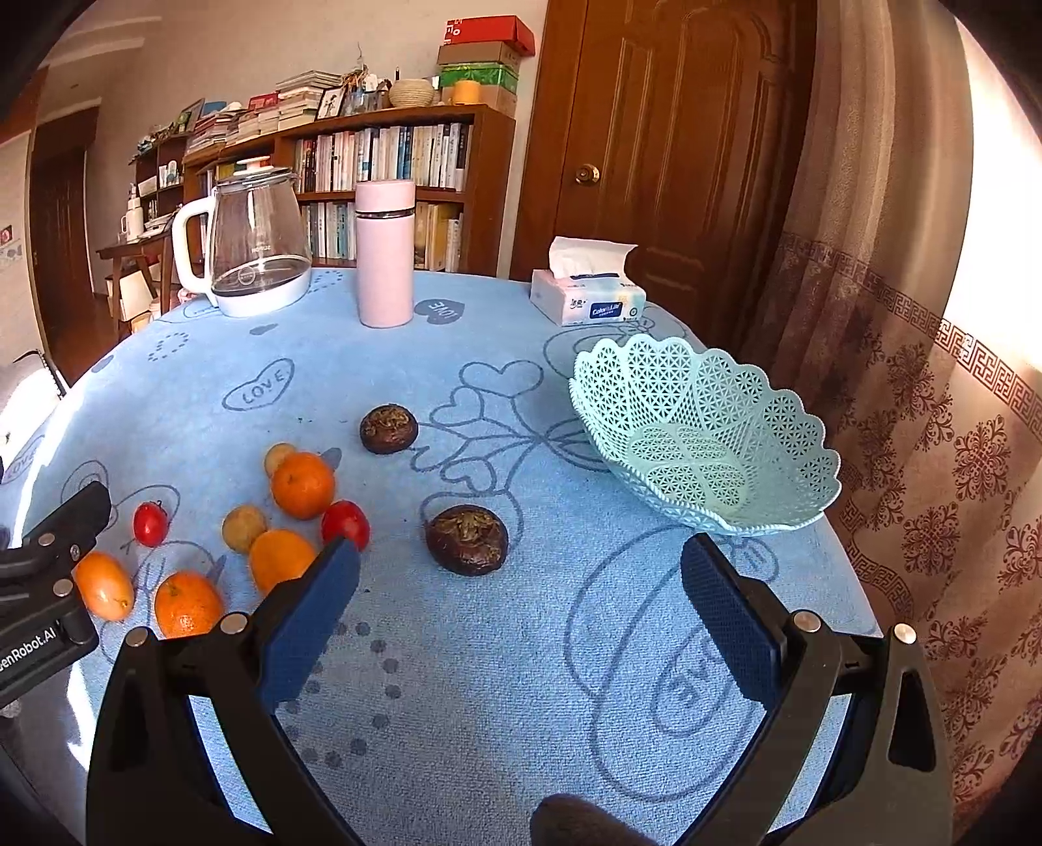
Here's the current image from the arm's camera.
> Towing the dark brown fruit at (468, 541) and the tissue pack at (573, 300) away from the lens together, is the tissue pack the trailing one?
No.
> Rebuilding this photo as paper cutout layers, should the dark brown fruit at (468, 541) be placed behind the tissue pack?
No.
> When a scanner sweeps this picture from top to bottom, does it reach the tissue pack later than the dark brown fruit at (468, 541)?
No.
